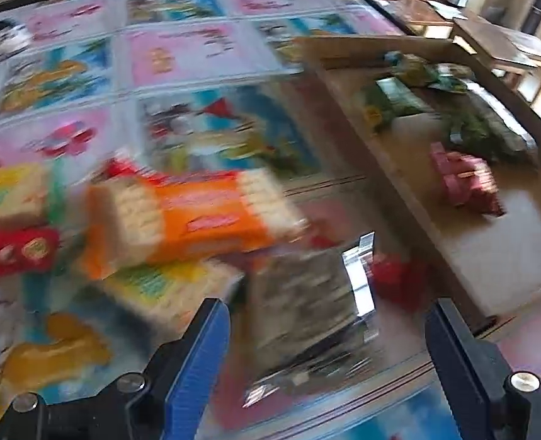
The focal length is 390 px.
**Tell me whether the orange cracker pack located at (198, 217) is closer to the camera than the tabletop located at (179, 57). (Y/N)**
Y

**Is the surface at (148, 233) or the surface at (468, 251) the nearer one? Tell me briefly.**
That's the surface at (148, 233).

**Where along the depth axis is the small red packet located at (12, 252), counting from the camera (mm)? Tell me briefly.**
About 199 millimeters from the camera.

